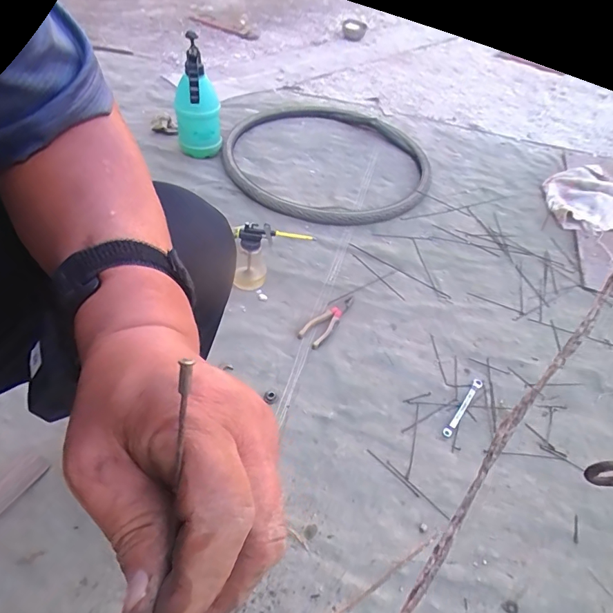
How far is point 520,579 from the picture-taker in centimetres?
59.7

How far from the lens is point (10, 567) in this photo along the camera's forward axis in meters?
0.553

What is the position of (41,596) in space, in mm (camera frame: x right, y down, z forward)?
(-343, 376, 539)

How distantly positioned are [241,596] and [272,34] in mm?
2425

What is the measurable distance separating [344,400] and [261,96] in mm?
1278

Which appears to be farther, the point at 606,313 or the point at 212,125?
the point at 212,125

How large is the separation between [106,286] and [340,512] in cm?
56.2

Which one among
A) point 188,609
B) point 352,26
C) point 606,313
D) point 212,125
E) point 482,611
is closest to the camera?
point 188,609

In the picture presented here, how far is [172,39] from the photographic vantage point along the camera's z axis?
183.5 cm

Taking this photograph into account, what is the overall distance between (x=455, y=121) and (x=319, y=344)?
3.863 feet

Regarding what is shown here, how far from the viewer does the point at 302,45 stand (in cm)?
202.4

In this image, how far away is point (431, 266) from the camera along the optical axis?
100.3cm

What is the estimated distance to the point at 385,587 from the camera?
22.88 inches

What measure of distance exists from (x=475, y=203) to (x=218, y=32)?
1589mm

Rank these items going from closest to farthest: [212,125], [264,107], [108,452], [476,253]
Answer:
[108,452] → [476,253] → [212,125] → [264,107]

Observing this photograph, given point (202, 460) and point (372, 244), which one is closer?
point (202, 460)

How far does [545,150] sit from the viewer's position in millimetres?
1257

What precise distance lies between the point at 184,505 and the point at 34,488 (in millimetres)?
643

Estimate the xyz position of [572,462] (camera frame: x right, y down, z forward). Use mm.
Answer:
(451, 265, 706)

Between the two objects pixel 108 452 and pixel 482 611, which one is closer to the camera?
pixel 108 452

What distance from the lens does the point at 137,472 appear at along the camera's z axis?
0.155 meters

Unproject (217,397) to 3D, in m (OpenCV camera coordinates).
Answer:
(-0.033, 0.034, 0.156)

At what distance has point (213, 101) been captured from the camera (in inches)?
44.03
